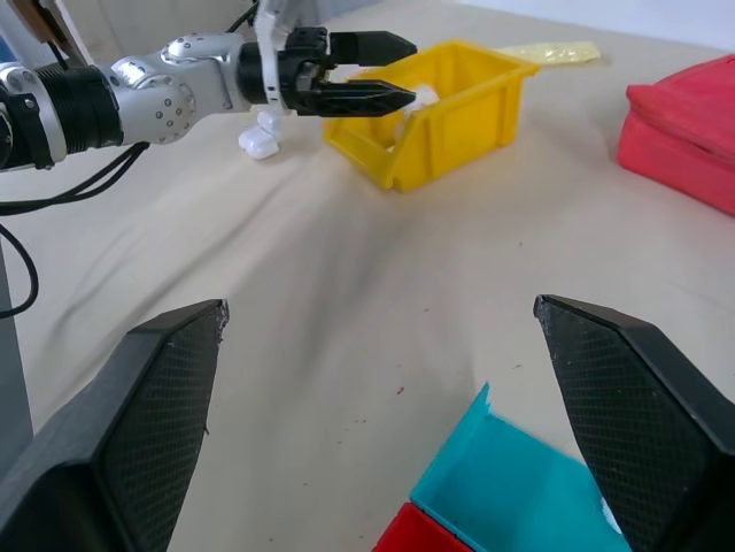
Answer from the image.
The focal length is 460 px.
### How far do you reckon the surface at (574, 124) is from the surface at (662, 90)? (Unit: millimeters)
95

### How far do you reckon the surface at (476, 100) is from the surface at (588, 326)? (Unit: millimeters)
355

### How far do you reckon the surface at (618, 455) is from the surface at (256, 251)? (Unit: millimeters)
344

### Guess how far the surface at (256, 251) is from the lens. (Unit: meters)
0.39

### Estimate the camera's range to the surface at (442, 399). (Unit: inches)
10

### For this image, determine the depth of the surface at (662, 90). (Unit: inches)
14

